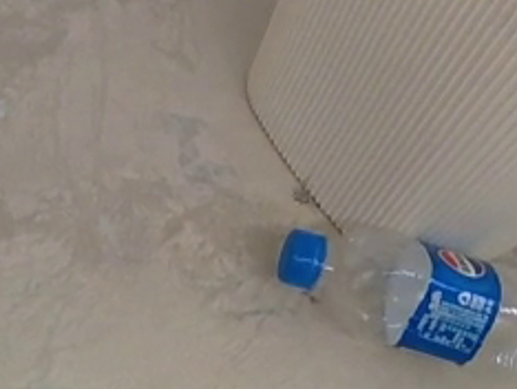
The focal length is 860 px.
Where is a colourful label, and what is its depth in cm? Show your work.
Position in the image: (456, 314)
Edges: (440, 356), (469, 259)
Apparent span = sqrt((469 - 440)^2 + (356 - 259)^2) = 101 px
Real span: about 5.4 cm
Distance = focal length * real span / apparent span = 860 * 5.4 / 101 = 46.0 cm
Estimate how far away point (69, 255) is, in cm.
44.9
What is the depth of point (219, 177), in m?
0.523
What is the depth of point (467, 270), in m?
0.461
